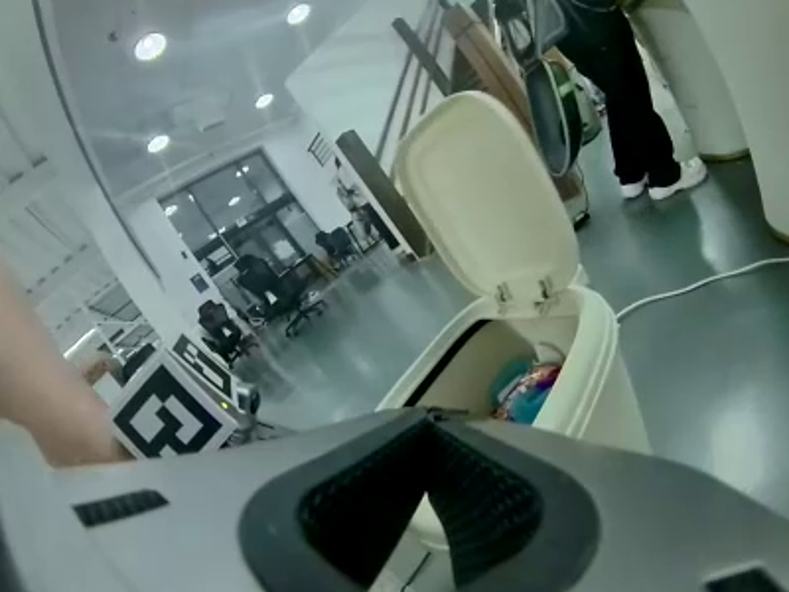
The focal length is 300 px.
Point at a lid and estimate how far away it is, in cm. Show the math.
Pixel: (472, 176)
Endpoints: (432, 113), (546, 295)
Size in pixels = √((546 − 432)² + (295 − 113)²) = 215 px
Real size ≈ 24.1 cm
Depth = focal length × real size ÷ size in pixels = 300 × 24.1 ÷ 215 = 33.6 cm
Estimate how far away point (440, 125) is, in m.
0.31
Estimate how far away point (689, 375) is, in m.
0.46
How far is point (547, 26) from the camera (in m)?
0.85
